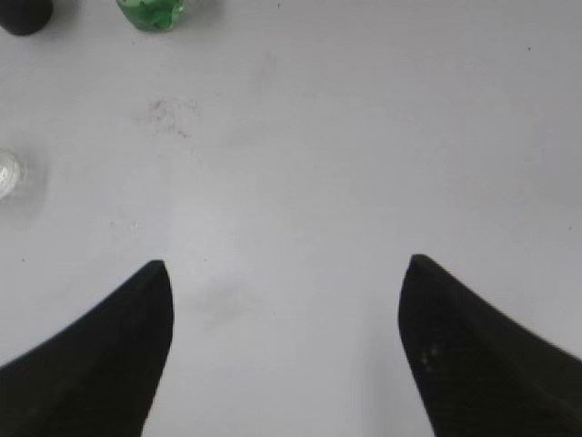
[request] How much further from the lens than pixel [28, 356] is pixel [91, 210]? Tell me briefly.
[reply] 324 mm.
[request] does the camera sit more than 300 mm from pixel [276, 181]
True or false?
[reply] True
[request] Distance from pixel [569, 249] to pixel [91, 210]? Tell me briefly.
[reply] It's about 407 mm.
